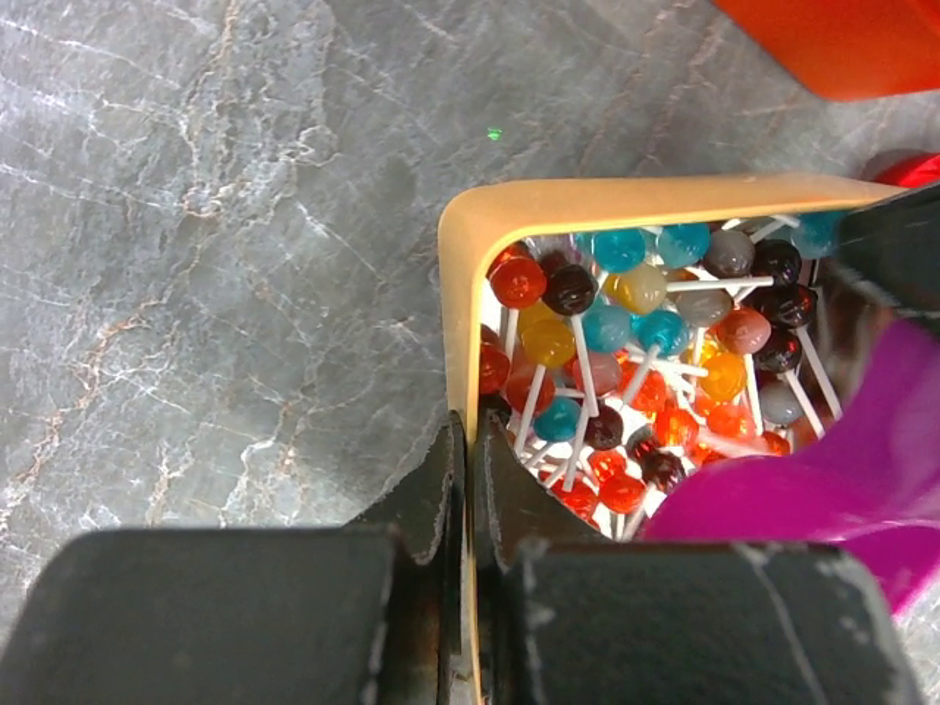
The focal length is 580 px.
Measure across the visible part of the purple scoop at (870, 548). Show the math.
Actual span: about 4.0 cm
Opposite edges: (798, 452), (911, 601)
Span in the image = sqrt((911 - 798)^2 + (601 - 452)^2) = 187 px
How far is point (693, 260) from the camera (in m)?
0.158
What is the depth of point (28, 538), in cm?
18.4
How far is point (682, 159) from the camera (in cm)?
17.7
